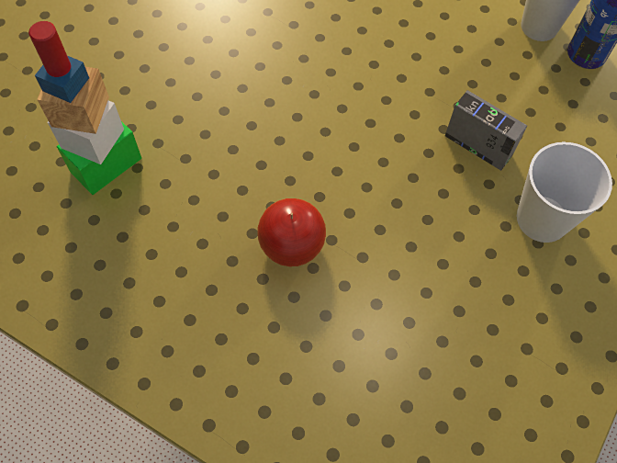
Q1. Who is nearer to the camera, the cup at x=563, y=186 or the block at x=80, y=107?
A1. the block

Q2. From where the camera sits, does the box at x=485, y=129 lie nearer than the cylinder at x=50, y=49? Return a boolean.
A2. false

Q3. Find the depth of the spot at x=591, y=158. Round it.
A3. 81 cm

